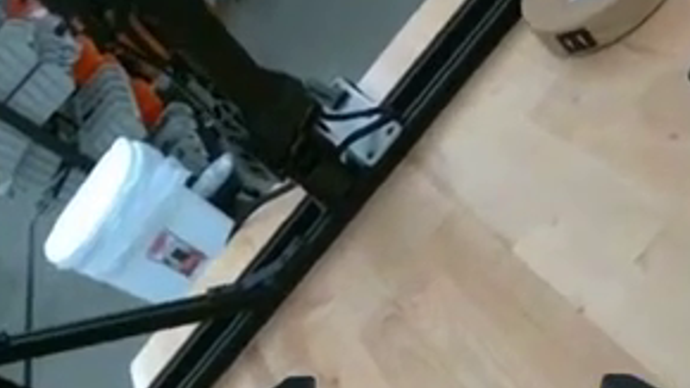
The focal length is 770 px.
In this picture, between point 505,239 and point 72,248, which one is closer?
point 505,239

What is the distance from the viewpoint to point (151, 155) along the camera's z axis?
7.602 feet

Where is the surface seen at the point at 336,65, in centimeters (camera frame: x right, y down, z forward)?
(-2.9, -48.9, 305.0)

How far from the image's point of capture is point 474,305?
0.57m

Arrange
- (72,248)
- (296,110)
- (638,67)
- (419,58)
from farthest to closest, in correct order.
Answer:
(72,248) → (419,58) → (296,110) → (638,67)

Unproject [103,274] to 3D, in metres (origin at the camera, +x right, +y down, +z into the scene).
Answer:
(-0.712, 0.243, 2.291)

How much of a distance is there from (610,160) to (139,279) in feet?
6.55

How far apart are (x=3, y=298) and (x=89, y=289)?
979 millimetres

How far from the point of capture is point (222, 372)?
0.78m

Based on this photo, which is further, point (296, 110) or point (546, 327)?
point (296, 110)

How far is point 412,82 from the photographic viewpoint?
78.9 cm

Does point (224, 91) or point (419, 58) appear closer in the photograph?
point (224, 91)

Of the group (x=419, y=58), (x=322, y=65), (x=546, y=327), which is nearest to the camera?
(x=546, y=327)

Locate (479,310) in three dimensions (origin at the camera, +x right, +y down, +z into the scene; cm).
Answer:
(10.1, 8.8, 56.8)

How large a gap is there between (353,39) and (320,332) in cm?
246.6

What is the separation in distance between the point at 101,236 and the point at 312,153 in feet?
5.37

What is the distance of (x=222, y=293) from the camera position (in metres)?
0.76

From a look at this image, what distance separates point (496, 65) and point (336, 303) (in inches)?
10.54

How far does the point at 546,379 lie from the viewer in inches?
19.18

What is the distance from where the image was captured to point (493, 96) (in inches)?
27.73

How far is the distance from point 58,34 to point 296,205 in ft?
7.51

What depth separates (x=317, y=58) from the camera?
321.7cm

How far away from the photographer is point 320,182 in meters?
0.75
